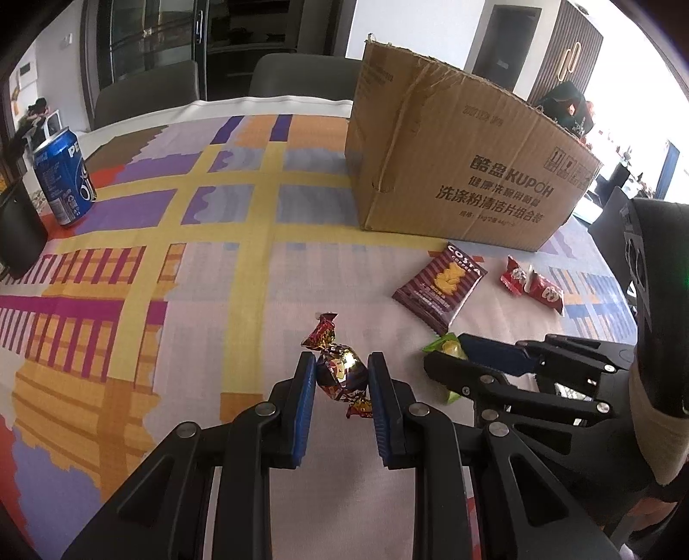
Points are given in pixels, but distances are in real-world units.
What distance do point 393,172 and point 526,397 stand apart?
158 millimetres

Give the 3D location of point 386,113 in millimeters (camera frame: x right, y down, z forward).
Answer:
(30, -121, 147)

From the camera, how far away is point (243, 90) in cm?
225.1

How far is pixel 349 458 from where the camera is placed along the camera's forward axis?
0.397 ft

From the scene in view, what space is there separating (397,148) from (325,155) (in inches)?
6.81

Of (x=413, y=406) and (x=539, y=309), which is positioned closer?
(x=413, y=406)

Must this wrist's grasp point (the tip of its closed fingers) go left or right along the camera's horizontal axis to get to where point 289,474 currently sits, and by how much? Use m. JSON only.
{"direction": "left", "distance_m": 0.026}

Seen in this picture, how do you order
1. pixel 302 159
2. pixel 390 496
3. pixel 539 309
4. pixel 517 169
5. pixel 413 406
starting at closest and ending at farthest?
pixel 413 406 < pixel 390 496 < pixel 517 169 < pixel 539 309 < pixel 302 159

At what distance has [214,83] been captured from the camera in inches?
80.41

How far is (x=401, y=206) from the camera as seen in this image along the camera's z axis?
19.7 centimetres

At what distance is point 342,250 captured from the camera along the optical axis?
20.3cm

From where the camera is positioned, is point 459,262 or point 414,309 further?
point 459,262

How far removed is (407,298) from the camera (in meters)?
0.180

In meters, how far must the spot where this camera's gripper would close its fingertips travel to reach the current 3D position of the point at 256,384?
0.050

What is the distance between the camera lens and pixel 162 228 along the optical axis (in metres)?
0.191

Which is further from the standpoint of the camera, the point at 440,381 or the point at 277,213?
the point at 277,213

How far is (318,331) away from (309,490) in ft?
0.280

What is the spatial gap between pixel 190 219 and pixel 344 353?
18.3cm

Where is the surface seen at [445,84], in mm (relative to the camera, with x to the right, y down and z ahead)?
(61, -123, 111)

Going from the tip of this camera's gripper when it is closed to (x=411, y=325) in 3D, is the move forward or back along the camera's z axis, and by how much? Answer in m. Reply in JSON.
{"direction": "forward", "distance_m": 0.044}

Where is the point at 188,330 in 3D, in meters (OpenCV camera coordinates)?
(-0.097, 0.024, 0.146)

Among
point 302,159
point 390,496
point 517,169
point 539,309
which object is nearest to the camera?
point 390,496

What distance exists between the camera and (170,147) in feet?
0.926

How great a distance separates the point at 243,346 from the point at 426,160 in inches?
6.72

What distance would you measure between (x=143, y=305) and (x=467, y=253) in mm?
275

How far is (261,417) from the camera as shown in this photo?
7.4cm

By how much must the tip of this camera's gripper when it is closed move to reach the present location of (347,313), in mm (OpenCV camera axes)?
(4, -22, 42)
